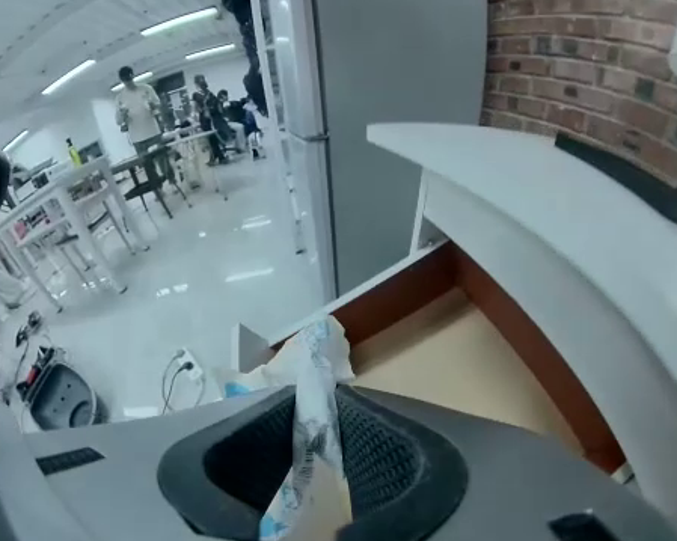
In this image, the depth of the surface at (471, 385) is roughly 0.24 m.
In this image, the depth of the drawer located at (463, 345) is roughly 0.27 m.
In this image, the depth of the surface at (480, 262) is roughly 0.17 m.
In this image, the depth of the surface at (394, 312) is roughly 0.31 m.
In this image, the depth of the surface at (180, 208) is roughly 2.00 m.
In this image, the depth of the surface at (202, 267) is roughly 1.25 m.
